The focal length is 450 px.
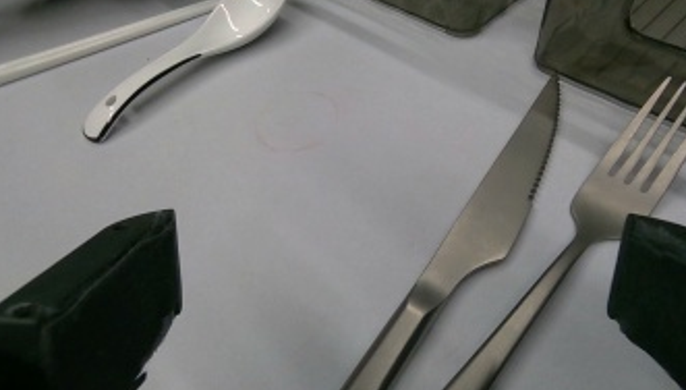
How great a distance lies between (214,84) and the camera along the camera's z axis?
0.752ft

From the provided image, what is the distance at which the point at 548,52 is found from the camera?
196 mm

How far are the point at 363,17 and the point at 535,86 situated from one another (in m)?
0.101

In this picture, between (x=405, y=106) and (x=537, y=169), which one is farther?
(x=405, y=106)

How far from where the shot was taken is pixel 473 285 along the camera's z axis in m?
0.147

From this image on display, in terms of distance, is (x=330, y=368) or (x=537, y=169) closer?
(x=330, y=368)

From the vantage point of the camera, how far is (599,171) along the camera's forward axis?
0.540 feet

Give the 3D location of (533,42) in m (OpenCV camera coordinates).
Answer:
(0.092, -0.073, 0.215)

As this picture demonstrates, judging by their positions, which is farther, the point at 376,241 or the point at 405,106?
the point at 405,106

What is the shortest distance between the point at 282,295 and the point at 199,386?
0.123 feet

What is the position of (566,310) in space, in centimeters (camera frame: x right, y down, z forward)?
(6.9, 3.5, 13.8)

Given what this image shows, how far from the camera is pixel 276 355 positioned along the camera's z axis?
142 millimetres

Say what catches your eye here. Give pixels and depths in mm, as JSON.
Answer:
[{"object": "knife", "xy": [488, 223], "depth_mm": 158}, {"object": "fork", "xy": [624, 191], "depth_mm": 158}]

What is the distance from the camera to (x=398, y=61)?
0.220 metres

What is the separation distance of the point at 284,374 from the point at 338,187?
0.237 feet

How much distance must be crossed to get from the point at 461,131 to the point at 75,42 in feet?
0.776

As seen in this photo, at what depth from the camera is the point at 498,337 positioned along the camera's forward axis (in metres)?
0.135

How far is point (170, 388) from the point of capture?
0.461ft
